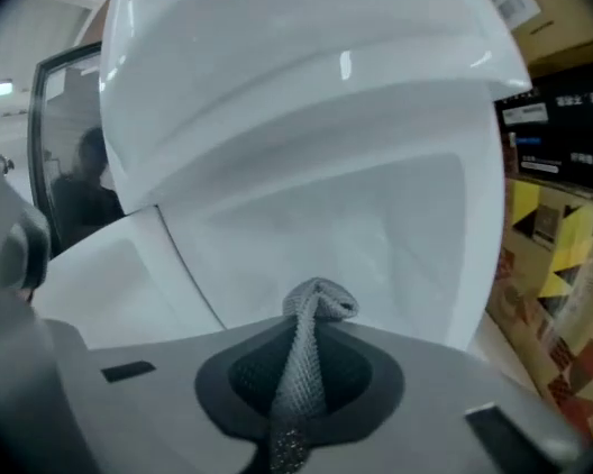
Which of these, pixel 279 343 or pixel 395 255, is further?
pixel 395 255

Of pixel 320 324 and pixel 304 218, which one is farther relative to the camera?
pixel 304 218

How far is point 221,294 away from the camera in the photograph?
7.20 inches

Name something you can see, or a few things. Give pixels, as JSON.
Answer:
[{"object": "cloth", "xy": [304, 373]}]

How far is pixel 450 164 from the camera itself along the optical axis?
0.090m

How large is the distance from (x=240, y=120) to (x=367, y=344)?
149 millimetres

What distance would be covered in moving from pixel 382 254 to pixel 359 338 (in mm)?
92

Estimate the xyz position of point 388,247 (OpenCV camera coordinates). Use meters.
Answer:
(0.082, 0.010, 0.140)

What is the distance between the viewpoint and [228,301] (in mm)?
186

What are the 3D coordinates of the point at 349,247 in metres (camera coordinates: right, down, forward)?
(0.048, 0.010, 0.147)

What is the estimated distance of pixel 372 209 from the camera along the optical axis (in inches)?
5.05

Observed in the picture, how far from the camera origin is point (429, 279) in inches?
5.42

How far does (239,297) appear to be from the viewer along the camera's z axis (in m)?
0.182

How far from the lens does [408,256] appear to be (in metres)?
0.137

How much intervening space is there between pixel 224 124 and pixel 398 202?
5.57 inches

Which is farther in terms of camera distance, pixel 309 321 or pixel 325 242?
pixel 325 242

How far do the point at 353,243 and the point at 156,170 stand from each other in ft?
0.592

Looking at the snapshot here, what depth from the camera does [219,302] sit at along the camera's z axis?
7.36 inches
